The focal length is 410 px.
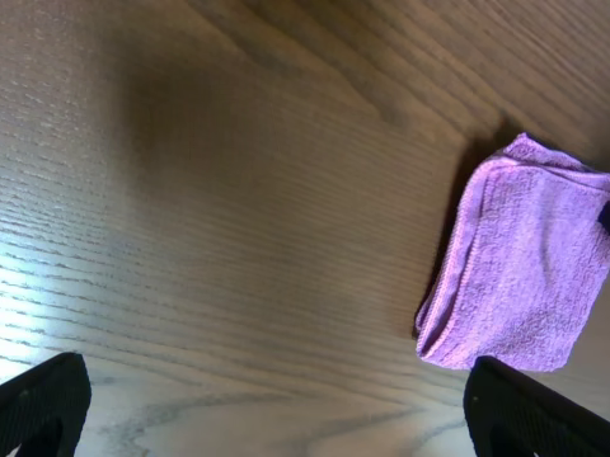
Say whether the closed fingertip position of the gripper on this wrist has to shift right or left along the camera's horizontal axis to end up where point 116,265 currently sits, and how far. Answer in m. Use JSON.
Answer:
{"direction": "left", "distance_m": 0.086}

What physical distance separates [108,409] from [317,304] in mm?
131

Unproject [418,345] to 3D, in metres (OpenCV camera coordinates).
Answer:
(0.079, 0.082, 0.295)

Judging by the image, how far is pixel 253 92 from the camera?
0.693 ft

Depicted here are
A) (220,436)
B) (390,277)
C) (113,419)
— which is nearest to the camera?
(113,419)

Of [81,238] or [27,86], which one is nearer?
[27,86]

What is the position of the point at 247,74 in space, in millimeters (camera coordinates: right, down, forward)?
(-30, -78, 208)

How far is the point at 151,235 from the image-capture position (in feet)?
0.670

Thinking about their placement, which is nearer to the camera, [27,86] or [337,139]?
[27,86]

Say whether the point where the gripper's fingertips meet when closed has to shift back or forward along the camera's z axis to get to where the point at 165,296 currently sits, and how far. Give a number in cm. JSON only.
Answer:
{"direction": "forward", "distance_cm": 11.9}

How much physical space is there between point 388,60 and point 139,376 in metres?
0.225

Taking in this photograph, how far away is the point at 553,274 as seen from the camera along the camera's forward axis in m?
0.320

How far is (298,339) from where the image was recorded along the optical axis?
25.5cm

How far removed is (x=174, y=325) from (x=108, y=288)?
4.1 centimetres

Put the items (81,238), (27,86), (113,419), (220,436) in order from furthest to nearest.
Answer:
1. (220,436)
2. (113,419)
3. (81,238)
4. (27,86)

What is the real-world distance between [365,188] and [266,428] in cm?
16.3

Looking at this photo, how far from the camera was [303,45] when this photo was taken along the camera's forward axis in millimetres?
217

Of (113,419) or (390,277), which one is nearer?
(113,419)

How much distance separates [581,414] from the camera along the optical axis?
0.069 m

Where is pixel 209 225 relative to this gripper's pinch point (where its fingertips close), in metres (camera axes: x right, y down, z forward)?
(-0.043, -0.036, 0.121)

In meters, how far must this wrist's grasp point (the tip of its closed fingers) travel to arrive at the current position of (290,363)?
0.169

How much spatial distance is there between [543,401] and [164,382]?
0.656 feet

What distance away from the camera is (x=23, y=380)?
0.072m

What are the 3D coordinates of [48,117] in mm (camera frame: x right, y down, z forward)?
(-114, -49, 174)

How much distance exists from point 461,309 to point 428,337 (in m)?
0.030

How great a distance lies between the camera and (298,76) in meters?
0.220

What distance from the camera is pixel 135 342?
0.695ft
